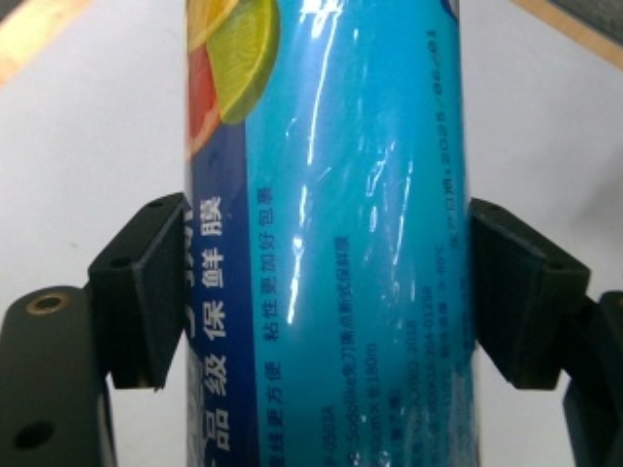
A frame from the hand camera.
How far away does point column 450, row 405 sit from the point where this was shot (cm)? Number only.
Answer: 7.8
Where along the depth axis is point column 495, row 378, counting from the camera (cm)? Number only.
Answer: 27.7
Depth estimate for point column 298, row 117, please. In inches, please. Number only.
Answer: 3.0
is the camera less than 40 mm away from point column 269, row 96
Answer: No.
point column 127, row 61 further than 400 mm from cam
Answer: No.
